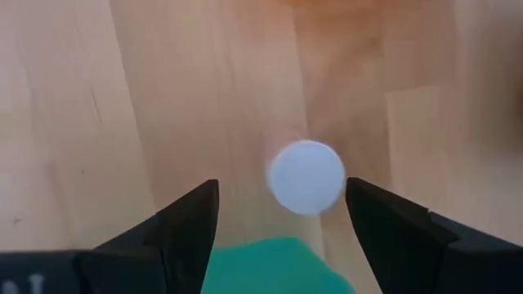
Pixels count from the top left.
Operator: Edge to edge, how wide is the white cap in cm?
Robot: Roughly 2.7cm.
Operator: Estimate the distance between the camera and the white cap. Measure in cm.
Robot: Roughly 9.3cm.
